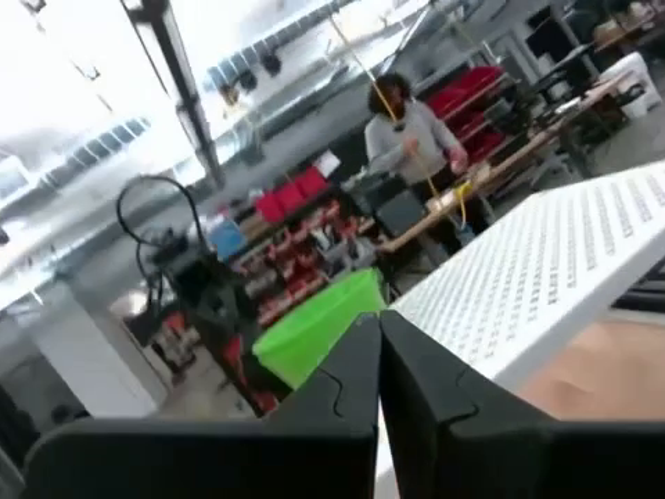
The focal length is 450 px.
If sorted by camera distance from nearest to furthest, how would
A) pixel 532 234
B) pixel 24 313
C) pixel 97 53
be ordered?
pixel 532 234 < pixel 97 53 < pixel 24 313

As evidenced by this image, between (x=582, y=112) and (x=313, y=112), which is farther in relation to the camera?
(x=313, y=112)

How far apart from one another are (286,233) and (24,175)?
249.5 centimetres

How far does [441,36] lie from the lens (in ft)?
14.94

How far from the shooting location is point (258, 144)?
4310 millimetres

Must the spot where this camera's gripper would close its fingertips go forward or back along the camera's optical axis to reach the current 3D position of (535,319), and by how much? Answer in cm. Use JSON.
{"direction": "forward", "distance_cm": 13.5}

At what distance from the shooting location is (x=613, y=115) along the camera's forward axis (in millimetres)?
3598

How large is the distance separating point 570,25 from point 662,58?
1.05 meters

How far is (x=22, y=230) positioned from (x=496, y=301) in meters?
4.45

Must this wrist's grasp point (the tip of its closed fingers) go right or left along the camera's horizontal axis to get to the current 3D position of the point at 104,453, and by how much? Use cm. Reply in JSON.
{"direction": "left", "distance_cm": 2.8}

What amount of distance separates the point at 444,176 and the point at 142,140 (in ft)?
8.95

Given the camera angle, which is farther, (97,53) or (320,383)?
(97,53)

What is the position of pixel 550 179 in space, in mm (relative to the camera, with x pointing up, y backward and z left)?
(507, -3253, -1583)

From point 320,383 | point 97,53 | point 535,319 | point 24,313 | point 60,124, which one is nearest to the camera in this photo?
point 320,383

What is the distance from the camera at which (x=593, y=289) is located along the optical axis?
0.23m

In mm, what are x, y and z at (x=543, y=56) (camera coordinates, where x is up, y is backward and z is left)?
(1972, -4567, -2156)

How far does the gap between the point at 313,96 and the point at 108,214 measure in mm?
2212

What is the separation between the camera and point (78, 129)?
11.625 feet

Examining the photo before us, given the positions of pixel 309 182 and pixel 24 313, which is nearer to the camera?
pixel 309 182

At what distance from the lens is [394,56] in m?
4.51

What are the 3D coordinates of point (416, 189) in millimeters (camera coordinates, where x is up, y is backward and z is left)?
(343, -2567, -477)

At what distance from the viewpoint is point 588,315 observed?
0.766ft

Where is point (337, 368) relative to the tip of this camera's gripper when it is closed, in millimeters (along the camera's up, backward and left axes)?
(0, 36, 10)

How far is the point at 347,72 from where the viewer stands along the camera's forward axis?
4440mm

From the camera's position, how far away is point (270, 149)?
170.64 inches

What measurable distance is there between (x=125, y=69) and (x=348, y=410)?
383.4cm

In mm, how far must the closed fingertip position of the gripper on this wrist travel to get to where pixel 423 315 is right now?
262
